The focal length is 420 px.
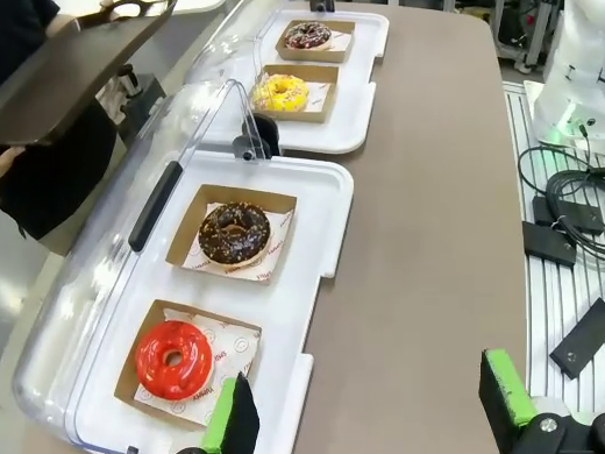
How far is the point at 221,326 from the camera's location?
0.461m

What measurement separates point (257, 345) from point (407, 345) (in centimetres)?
17.6

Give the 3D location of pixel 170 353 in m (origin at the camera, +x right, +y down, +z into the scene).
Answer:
(-0.148, 0.139, 0.441)

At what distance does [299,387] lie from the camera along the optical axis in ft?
1.392

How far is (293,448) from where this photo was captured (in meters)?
0.394

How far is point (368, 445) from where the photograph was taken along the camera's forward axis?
40.1 cm

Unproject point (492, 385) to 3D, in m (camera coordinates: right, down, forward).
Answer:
(0.056, 0.047, 0.110)

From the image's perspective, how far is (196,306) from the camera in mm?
475

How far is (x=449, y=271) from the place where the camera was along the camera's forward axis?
0.540 metres

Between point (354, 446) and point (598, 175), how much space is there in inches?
30.98

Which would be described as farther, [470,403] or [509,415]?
[470,403]

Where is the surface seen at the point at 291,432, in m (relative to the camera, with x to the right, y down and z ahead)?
(-0.013, 0.209, 0.396)

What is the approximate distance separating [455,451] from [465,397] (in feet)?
0.216

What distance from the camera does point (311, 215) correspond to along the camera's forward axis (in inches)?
22.58

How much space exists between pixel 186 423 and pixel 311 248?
26.4 cm

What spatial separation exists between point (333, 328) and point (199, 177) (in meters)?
0.291

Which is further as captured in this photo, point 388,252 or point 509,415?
point 388,252

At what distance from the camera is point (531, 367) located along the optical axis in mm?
585

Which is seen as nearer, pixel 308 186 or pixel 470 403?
pixel 470 403

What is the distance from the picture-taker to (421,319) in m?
0.497

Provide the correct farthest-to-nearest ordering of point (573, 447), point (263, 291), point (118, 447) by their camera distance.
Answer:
point (263, 291) > point (118, 447) > point (573, 447)

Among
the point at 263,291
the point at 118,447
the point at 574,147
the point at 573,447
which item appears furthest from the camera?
the point at 574,147

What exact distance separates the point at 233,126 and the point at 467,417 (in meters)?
0.534
